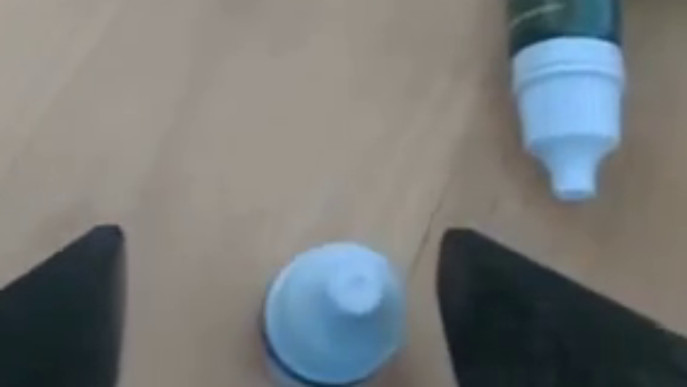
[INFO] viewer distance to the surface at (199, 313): 12.7 centimeters
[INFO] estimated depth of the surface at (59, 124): 13.4 centimeters
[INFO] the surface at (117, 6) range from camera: 14.3 centimeters
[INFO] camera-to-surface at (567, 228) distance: 13.9 centimeters
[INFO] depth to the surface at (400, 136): 14.1 centimeters
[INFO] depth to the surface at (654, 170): 14.5 centimeters
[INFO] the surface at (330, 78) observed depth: 14.3 centimeters
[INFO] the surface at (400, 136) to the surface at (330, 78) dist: 1.6 centimeters
